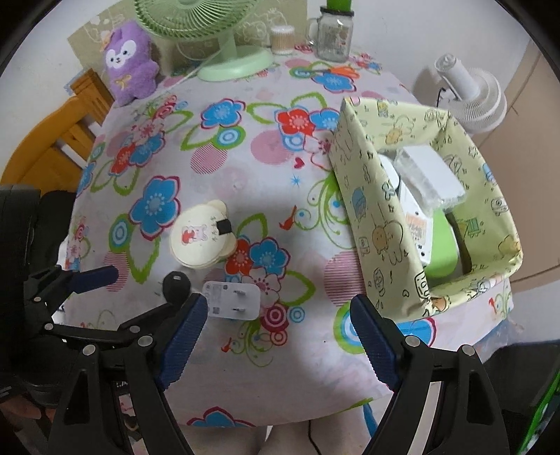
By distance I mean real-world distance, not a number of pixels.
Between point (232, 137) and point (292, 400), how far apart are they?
33.1 cm

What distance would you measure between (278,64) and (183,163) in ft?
1.022

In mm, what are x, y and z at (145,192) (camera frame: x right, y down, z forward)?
(-187, -66, 257)

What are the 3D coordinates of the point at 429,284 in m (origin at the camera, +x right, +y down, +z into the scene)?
(0.161, 0.047, 0.185)

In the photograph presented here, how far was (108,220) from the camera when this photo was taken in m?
0.247

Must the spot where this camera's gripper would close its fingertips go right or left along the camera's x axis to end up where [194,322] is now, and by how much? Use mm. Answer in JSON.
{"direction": "left", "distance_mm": 42}

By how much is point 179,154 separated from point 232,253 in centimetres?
17.9

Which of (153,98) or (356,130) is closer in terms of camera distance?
(356,130)

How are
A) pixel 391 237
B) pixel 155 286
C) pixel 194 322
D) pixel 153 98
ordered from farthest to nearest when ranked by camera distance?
pixel 153 98
pixel 155 286
pixel 391 237
pixel 194 322

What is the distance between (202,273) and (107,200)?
0.219m

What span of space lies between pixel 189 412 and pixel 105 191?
34.6cm

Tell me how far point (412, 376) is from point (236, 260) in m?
0.192

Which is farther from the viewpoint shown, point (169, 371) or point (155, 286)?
point (155, 286)

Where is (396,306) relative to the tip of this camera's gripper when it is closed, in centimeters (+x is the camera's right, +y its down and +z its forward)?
(8.4, 1.1, 0.4)

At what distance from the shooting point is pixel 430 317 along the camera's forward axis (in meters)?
0.187

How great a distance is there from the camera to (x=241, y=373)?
182mm

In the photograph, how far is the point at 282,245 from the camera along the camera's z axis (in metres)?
0.223

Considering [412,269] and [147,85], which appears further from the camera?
[147,85]

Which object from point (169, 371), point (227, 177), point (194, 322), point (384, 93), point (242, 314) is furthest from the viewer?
point (384, 93)

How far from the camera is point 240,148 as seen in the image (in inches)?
10.56

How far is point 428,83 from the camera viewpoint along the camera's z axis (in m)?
0.515

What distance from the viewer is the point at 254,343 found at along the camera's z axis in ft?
0.631

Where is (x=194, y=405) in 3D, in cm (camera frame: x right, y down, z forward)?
(-9.1, 18.0, 16.9)

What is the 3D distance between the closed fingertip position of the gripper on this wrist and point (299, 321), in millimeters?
83

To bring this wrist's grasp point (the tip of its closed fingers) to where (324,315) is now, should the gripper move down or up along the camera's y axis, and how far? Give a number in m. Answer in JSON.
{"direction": "down", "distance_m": 0.038}

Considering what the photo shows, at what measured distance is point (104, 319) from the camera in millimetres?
201

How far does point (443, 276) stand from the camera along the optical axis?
0.177 metres
